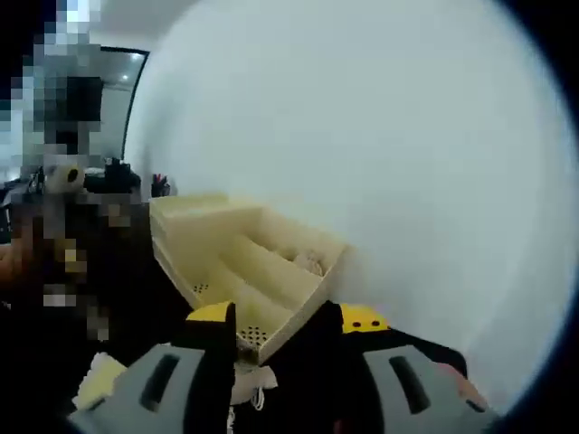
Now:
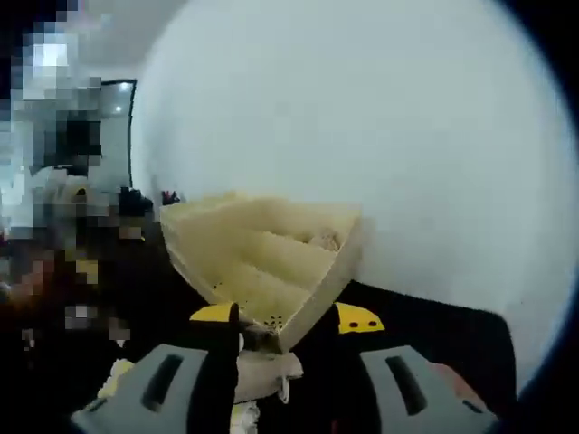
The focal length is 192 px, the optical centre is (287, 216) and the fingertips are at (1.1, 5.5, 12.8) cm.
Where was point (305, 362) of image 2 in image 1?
[278, 376]
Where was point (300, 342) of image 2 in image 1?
[271, 357]
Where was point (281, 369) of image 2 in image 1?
[259, 380]
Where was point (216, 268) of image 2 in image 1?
[201, 271]
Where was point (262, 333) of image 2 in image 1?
[247, 347]
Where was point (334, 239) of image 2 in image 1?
[319, 263]
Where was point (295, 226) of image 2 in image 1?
[281, 240]
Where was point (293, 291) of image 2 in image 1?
[278, 310]
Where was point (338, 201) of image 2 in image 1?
[329, 226]
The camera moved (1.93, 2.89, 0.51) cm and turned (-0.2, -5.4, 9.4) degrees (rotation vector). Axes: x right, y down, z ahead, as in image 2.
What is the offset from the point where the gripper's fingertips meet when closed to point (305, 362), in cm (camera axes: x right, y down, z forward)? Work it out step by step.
Match in image 1: (278, 376)
Lens distortion: too large to triangulate
Depth by eye ≈ 18.7 cm
Right of the camera ≈ 2.2 cm
Down from the camera ≈ 18.2 cm
From the fingertips = (right, down, depth) − fingertips = (2.2, 18.2, 18.7) − (1.1, 5.5, 12.8) = (1.1, 12.7, 5.9) cm
Between the fingers? no
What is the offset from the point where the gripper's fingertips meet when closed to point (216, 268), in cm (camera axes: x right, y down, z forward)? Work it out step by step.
Match in image 1: (201, 271)
Lens distortion: too large to triangulate
Depth by eye ≈ 34.4 cm
Right of the camera ≈ -13.7 cm
Down from the camera ≈ 9.9 cm
From the fingertips = (right, down, depth) − fingertips = (-13.7, 9.9, 34.4) − (1.1, 5.5, 12.8) = (-14.8, 4.4, 21.6) cm
Between the fingers? no
